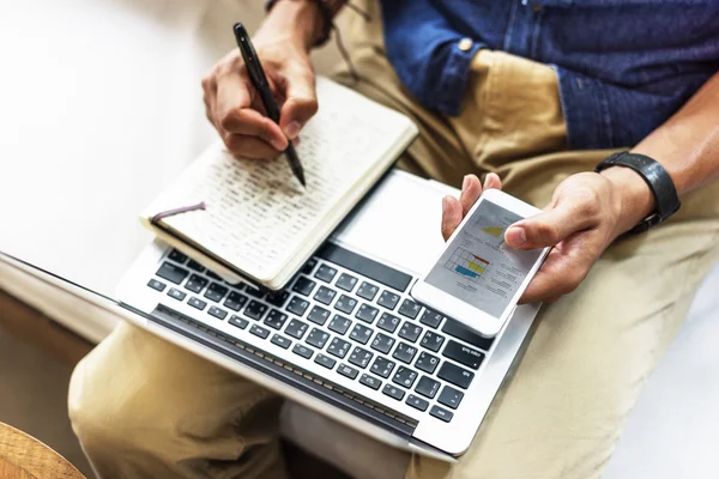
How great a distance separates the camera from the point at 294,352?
25.5 inches

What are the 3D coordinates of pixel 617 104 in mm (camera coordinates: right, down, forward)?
(271, -141, 750)

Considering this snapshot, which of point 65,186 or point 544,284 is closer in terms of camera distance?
point 544,284

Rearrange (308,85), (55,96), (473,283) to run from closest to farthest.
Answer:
(473,283) → (308,85) → (55,96)

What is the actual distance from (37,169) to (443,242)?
51 centimetres

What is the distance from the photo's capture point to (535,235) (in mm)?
587

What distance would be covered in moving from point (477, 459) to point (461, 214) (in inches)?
8.6

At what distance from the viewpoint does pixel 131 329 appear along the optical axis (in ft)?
2.43

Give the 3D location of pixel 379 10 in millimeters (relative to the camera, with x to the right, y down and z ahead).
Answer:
(25, -287, 894)

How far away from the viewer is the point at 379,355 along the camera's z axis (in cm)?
65

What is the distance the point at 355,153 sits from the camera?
75 centimetres

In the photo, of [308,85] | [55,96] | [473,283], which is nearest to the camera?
[473,283]

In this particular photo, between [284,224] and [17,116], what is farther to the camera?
[17,116]

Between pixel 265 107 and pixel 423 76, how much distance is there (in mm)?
204

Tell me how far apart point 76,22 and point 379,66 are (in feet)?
1.38

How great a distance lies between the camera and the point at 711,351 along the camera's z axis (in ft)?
2.53

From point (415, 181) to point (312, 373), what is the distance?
24cm

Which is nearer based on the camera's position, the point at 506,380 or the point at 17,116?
the point at 506,380

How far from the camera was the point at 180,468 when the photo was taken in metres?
0.73

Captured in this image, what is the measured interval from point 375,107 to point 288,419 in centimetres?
37

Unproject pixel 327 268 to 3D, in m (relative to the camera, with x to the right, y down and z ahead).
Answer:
(-0.03, 0.03, 0.70)

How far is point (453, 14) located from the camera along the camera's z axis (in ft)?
2.68

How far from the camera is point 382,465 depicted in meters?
0.77
